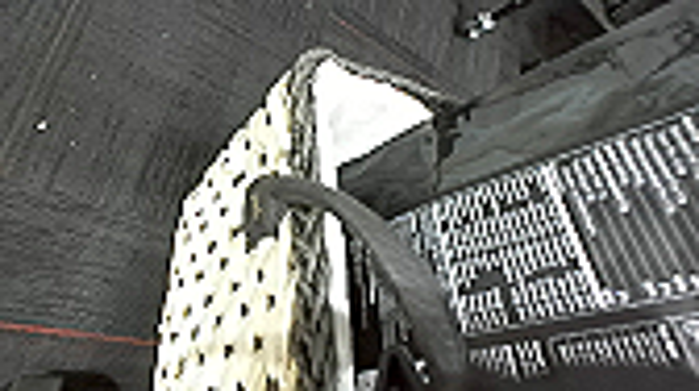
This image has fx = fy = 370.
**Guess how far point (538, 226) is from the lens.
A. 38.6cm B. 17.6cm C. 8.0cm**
B

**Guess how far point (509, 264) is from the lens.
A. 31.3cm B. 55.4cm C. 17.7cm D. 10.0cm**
C

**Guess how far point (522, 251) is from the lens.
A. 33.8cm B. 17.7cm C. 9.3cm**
B

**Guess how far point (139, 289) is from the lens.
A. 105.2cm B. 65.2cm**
B

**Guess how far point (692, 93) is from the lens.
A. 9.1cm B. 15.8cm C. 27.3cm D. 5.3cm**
B

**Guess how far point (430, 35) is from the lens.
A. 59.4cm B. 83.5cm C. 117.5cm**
C

